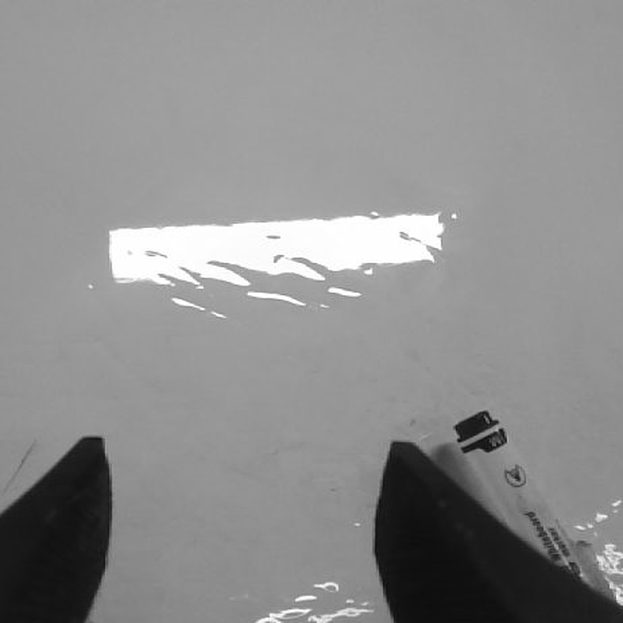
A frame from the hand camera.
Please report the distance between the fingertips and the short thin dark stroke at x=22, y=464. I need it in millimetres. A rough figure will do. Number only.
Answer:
121
